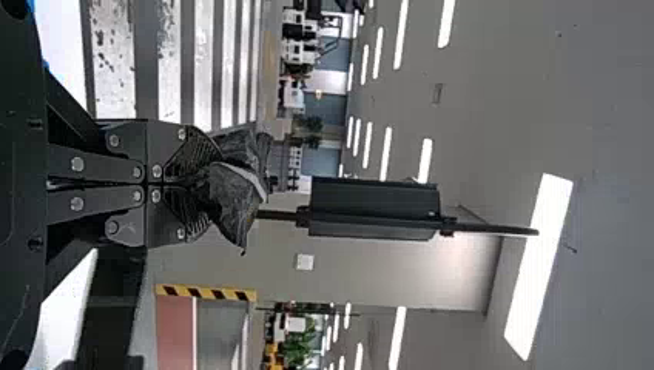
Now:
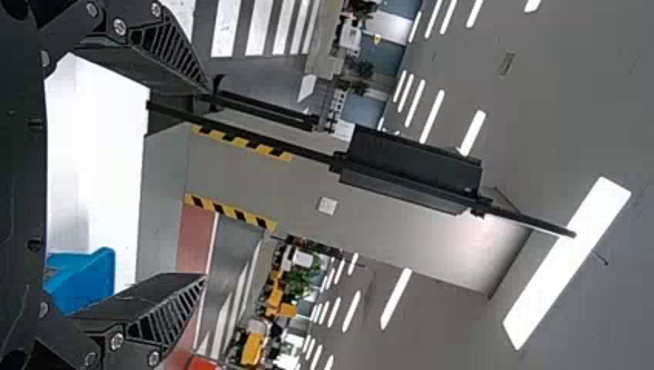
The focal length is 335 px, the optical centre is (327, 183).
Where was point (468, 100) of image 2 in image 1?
[413, 132]
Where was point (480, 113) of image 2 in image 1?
[427, 141]
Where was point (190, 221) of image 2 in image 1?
[166, 314]
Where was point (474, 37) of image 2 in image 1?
[404, 77]
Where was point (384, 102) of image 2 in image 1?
[339, 150]
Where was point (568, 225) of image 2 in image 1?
[531, 225]
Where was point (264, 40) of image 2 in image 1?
[210, 116]
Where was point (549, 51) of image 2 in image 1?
[469, 76]
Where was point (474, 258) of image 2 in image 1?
[459, 278]
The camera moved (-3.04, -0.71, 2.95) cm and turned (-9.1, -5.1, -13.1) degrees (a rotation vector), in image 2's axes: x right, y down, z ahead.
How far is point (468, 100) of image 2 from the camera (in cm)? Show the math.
Match in image 1: (413, 132)
Lens distortion: small
Without the rotation = (413, 132) rotated by (9.1, 5.1, 13.1) degrees = (465, 100)
Parallax in x = 465 - 468 = -3 px, too small to triangulate
Estimated depth ≈ 472.9 cm
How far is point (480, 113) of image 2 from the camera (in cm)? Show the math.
Match in image 1: (427, 141)
Lens distortion: small
Without the rotation = (427, 141) rotated by (9.1, 5.1, 13.1) degrees = (477, 113)
Parallax in x = 477 - 480 = -3 px, too small to triangulate
Estimated depth ≈ 413.5 cm
